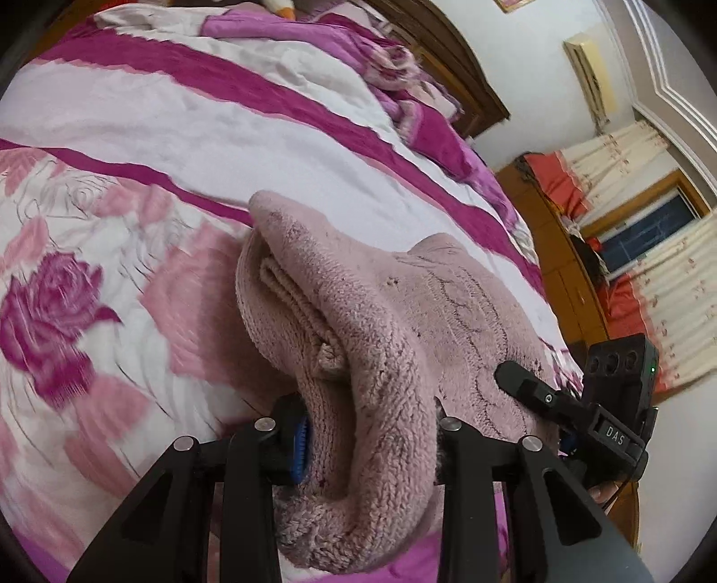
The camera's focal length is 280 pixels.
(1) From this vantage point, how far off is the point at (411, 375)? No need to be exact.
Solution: Maybe 8 centimeters.
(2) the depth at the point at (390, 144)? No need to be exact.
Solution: About 52 centimeters.
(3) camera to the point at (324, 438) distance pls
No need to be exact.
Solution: Maybe 8 centimeters.
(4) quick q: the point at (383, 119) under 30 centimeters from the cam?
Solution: no
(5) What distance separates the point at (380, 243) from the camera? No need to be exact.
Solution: Maybe 32 centimeters.
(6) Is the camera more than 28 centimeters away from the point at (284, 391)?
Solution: no
